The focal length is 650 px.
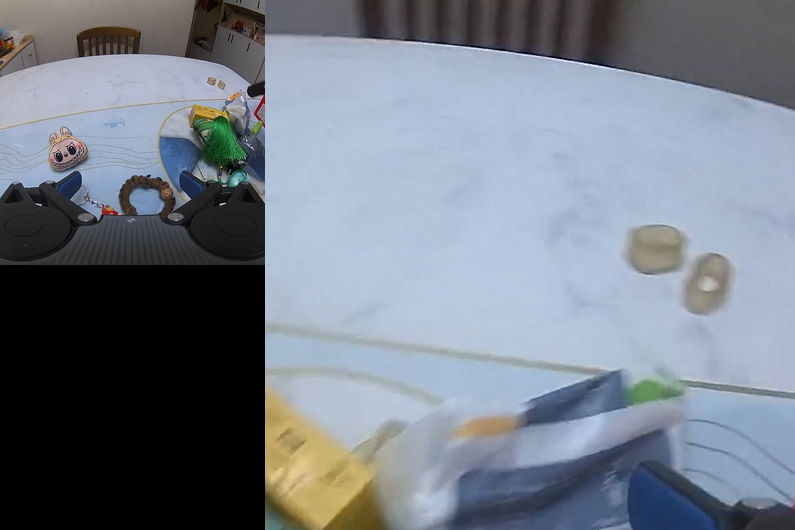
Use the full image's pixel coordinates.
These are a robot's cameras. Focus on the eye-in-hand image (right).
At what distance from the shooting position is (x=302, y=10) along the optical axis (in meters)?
1.14

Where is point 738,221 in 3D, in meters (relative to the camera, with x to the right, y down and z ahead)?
(0.131, -0.028, 0.390)

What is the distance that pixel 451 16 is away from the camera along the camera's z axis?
1.09 m

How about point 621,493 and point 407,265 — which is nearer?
point 621,493

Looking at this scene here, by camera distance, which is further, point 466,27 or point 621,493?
point 466,27

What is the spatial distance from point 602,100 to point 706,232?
0.14 meters

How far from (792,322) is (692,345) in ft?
0.22

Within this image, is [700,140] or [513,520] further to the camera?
[700,140]

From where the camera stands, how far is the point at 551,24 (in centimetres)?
109.0

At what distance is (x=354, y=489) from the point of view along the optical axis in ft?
0.70

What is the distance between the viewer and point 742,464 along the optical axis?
10.74 inches

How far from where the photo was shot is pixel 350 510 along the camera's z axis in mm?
209

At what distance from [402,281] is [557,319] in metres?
0.08

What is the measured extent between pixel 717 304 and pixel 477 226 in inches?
5.47

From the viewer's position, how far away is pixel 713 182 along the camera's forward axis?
1.361ft

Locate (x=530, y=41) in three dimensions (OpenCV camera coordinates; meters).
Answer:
(0.007, -0.401, 1.117)

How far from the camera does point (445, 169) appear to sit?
1.293 ft
